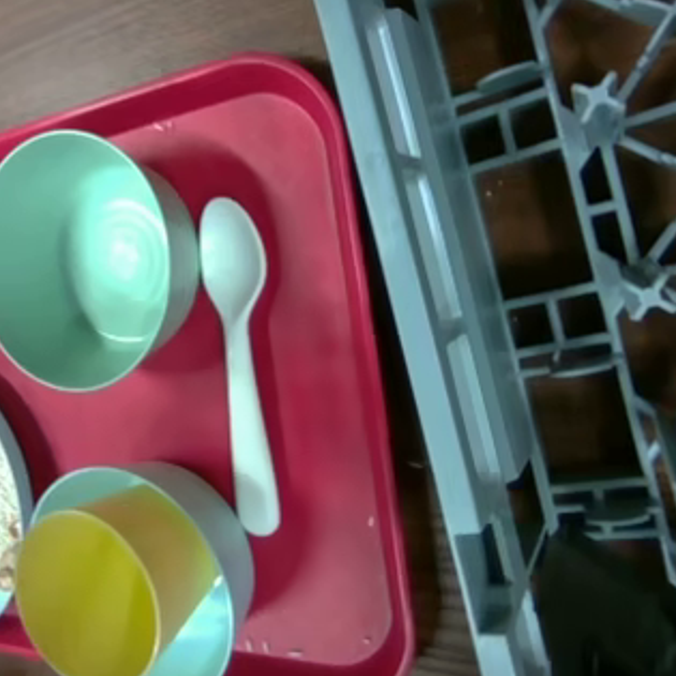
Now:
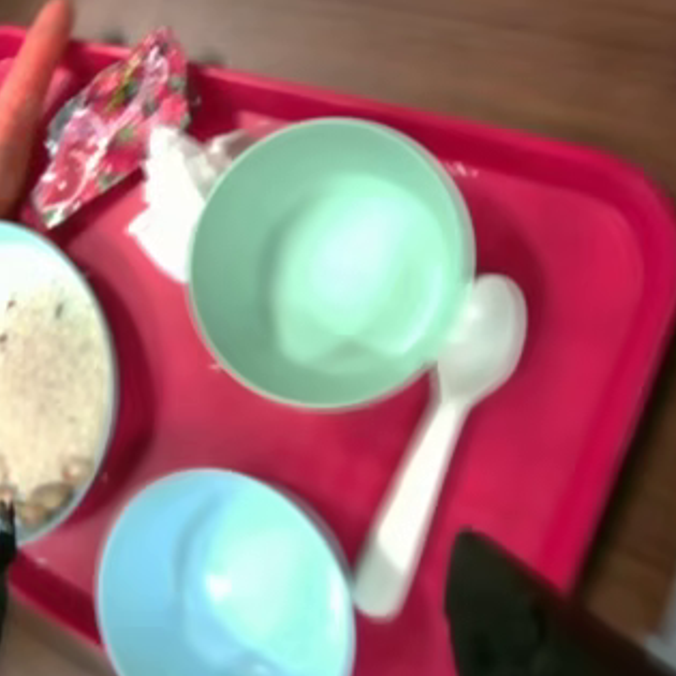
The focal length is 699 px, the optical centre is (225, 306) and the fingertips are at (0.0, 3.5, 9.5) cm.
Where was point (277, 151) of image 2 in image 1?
out of view
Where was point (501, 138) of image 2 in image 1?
[159, 87]
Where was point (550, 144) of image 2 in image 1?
[195, 71]
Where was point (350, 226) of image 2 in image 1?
[106, 218]
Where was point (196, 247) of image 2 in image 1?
out of view
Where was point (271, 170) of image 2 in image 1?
[5, 209]
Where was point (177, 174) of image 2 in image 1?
out of view
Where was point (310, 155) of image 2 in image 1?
[27, 182]
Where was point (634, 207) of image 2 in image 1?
[284, 83]
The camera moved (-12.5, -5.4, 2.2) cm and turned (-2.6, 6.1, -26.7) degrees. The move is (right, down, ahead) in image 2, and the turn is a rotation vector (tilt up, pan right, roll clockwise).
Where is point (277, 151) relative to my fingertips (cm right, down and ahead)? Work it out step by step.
In image 1: out of view, so can't triangulate
Depth ≈ 30.2 cm
Right of the camera = (x − centre x) × depth / focal length = (277 − 225) × 30.2 / 699 = 2.2 cm
Down from the camera = (y − centre y) × depth / focal length = (151 − 306) × 30.2 / 699 = -6.7 cm
From the fingertips = (right, down, depth) − fingertips = (2.2, -6.7, 30.2) − (0.0, 3.5, 9.5) = (2.2, -10.2, 20.7) cm
Between the fingers? no
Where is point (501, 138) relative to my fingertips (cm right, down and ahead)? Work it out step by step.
In image 1: (159, 87)
Lens distortion: small
Corrected for the turn = (159, 87) rotated by (2.6, -6.1, 26.7) degrees = (200, 27)
Disparity in x = 200 − 501 = -301 px
Pixels from centre = 200 − 225 = -25 px
Depth = (focal length × move right − pixels from centre × move ahead) / disparity = (699 × (-12.5) − (-25) × 2.2) / (-301) = (-8737.5 − (-55)) / (-301) = -8682.5 / (-301) = 28.8 cm
Right of the camera ≈ 11.5 cm
Down from the camera ≈ -7.0 cm
From the fingertips = (right, down, depth) − fingertips = (11.5, -7.0, 28.8) − (0.0, 3.5, 9.5) = (11.5, -10.5, 19.3) cm
Between the fingers? no
